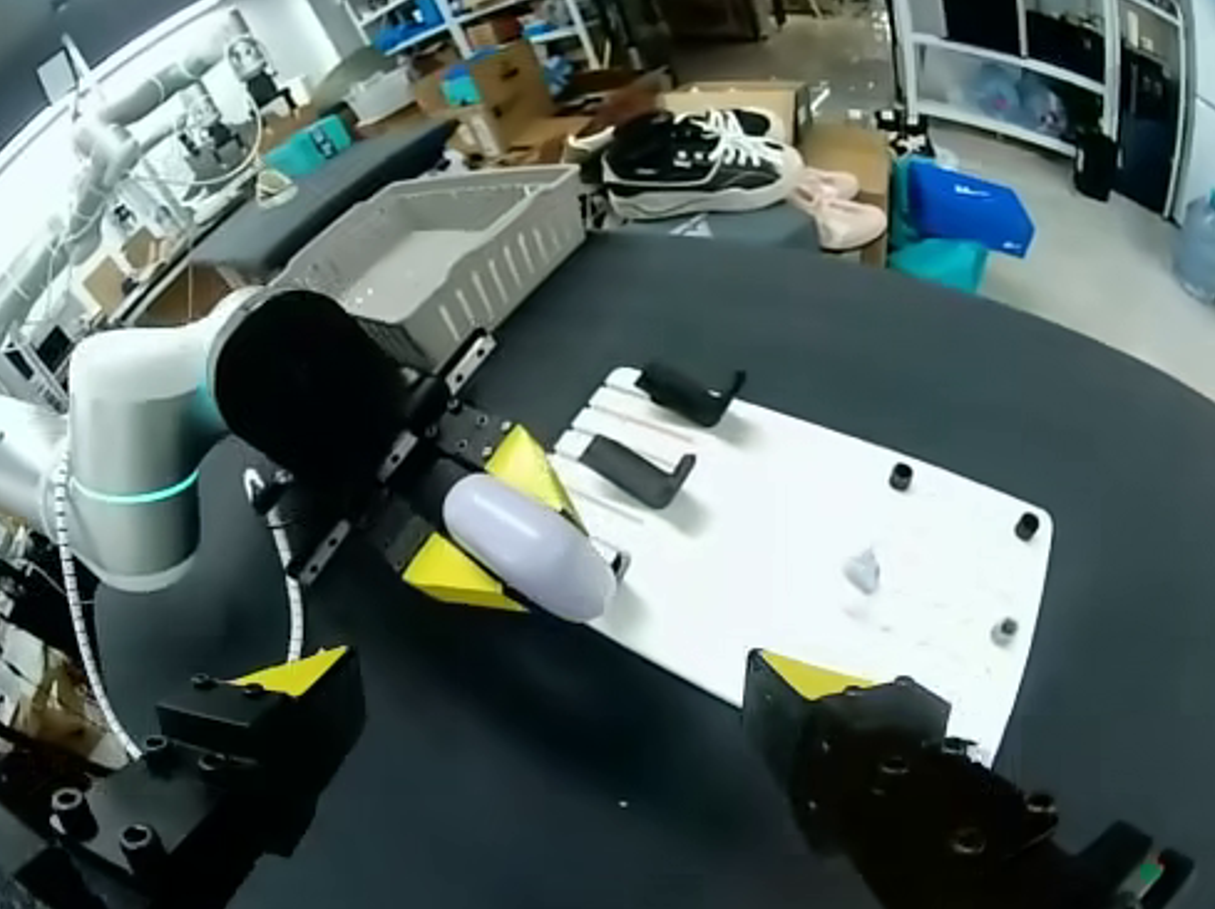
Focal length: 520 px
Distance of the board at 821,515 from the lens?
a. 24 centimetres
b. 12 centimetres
a
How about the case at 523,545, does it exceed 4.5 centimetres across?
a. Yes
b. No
b
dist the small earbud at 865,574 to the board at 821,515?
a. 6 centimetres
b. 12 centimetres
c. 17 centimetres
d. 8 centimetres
a
